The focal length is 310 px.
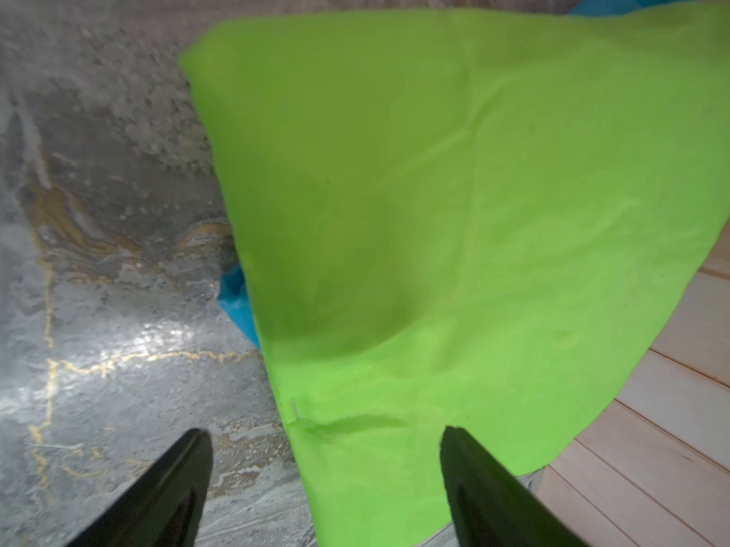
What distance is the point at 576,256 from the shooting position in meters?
0.122

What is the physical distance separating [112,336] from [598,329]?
8.32 inches

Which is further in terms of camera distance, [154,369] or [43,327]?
[154,369]

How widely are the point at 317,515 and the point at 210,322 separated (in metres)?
0.096

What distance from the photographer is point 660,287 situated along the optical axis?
6.48 inches

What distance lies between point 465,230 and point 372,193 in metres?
0.032

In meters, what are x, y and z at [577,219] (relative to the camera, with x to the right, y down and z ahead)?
(0.071, -0.017, 0.111)

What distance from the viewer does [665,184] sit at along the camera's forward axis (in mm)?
125

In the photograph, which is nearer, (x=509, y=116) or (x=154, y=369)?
(x=509, y=116)

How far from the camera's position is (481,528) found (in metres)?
0.084

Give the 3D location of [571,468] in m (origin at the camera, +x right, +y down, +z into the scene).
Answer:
(0.231, 0.206, 0.376)

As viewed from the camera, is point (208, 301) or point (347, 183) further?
point (208, 301)

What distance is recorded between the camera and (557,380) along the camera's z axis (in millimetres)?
170

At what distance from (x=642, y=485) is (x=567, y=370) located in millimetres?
257

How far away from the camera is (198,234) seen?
103mm

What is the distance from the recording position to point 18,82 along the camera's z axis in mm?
68

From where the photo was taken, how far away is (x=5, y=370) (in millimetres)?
88

